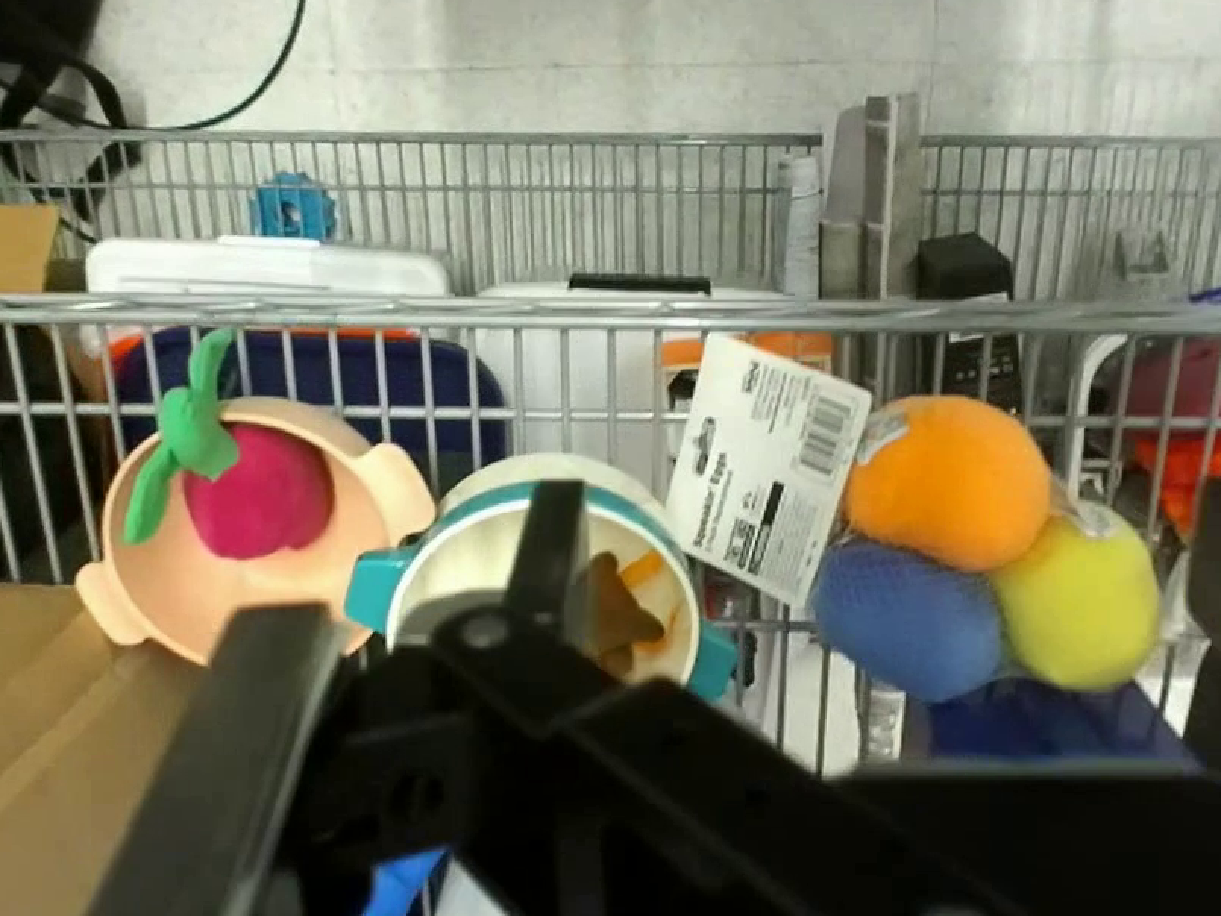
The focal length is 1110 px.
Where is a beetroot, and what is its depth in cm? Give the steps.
Pixel: (260, 493)
Endpoints: (244, 424), (270, 553)
Size in pixels = sqrt((270 - 244)^2 + (553 - 424)^2) = 132 px
Physical size: about 5.3 cm
Depth = focal length * physical size / size in pixels = 1110 * 5.3 / 132 = 44.6 cm
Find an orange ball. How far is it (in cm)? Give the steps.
Pixel: (950, 481)
Endpoints: (867, 449), (1054, 516)
Size in pixels = sqrt((1054 - 867)^2 + (516 - 449)^2) = 199 px
Physical size: about 8.1 cm
Depth = focal length * physical size / size in pixels = 1110 * 8.1 / 199 = 45.2 cm
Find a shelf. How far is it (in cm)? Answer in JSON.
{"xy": [577, 308], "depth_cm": 49.0}
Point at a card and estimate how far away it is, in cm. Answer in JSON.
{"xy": [766, 457], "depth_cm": 46.7}
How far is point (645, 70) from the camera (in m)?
1.12
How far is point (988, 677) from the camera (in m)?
0.47
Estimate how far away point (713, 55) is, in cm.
111.0
